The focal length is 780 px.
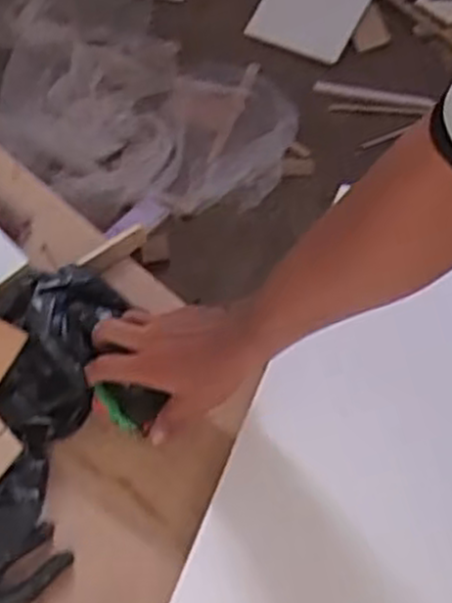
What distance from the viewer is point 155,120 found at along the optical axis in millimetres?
1767

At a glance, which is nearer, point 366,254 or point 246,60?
point 366,254

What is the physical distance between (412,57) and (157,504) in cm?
148.8

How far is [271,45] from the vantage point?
1921 millimetres

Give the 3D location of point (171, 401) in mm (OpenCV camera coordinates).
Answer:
(-49, 88, 684)

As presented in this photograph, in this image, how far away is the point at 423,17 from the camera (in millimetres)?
1881

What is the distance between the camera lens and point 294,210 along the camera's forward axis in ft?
5.861

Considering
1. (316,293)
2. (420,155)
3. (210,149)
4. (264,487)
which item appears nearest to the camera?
(420,155)

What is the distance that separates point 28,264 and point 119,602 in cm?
34.1

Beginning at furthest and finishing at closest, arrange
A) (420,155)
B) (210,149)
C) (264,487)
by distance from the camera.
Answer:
(210,149), (264,487), (420,155)

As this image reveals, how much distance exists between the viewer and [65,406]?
2.295 ft

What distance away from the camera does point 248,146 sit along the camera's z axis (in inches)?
71.80

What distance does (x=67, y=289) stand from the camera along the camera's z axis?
2.397 ft

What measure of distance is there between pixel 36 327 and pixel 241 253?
104.1 cm

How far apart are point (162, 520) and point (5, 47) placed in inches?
62.29

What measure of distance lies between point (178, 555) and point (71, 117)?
1366 millimetres

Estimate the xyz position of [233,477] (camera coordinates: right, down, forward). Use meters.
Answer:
(0.005, 0.151, 0.673)

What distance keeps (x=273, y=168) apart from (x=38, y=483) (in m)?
1.235

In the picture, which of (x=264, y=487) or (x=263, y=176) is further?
(x=263, y=176)

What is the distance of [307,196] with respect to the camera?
70.72 inches

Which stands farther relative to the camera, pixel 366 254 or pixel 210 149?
pixel 210 149

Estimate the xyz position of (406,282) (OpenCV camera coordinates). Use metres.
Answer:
(0.124, -0.014, 0.558)

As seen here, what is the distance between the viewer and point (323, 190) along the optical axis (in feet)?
5.908
